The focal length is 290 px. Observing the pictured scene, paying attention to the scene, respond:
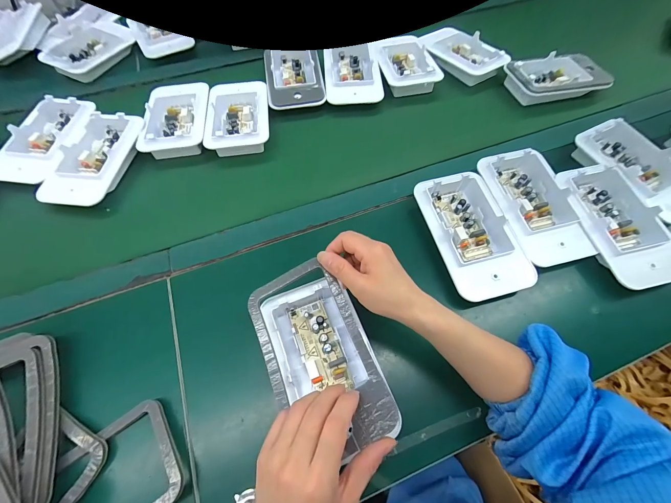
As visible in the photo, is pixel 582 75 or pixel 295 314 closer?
pixel 295 314

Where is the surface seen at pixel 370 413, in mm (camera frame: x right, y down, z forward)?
(29, 134, 238)

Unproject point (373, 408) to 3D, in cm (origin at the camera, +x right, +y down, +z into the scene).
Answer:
(3.1, 13.1, 24.0)

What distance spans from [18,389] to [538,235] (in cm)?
62.1

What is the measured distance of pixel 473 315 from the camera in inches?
13.85

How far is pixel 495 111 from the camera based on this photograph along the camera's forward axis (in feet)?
1.79

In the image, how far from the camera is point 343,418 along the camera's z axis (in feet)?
0.70

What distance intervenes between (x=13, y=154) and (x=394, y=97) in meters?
0.65

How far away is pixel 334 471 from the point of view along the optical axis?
19.2 cm

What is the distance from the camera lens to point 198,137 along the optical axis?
460 millimetres

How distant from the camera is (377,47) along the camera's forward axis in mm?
574

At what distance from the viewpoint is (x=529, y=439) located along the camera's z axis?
0.24m

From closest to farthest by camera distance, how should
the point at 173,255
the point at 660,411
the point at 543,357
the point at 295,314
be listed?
1. the point at 543,357
2. the point at 295,314
3. the point at 173,255
4. the point at 660,411

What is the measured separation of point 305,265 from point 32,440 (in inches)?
12.09

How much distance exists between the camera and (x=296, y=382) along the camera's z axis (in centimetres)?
31.1

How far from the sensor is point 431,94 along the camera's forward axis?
0.56 m

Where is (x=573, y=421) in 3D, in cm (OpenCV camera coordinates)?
(19.1, 13.7, 23.2)

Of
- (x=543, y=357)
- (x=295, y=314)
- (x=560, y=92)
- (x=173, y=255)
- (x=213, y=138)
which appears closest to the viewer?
(x=543, y=357)

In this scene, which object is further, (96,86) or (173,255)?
(96,86)

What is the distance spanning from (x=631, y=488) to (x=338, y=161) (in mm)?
489

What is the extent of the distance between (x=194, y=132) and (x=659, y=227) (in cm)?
67.2

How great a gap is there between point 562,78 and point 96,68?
902mm

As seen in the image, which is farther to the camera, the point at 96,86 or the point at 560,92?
the point at 96,86
